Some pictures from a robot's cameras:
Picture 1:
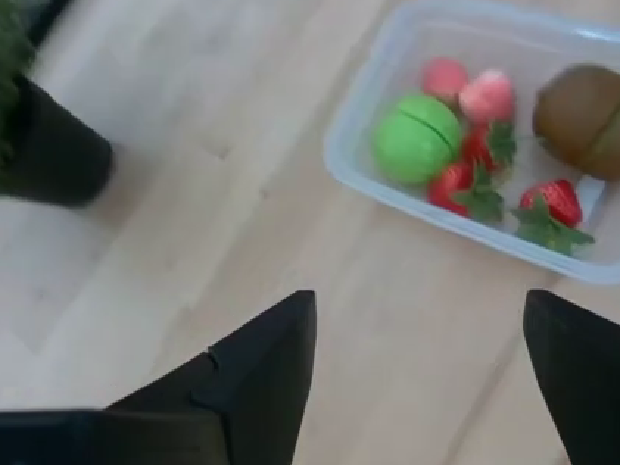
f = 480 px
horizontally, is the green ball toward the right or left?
right

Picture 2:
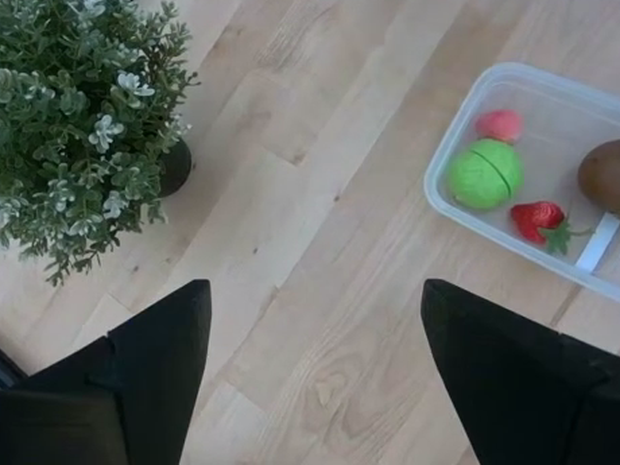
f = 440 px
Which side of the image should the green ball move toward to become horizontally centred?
left

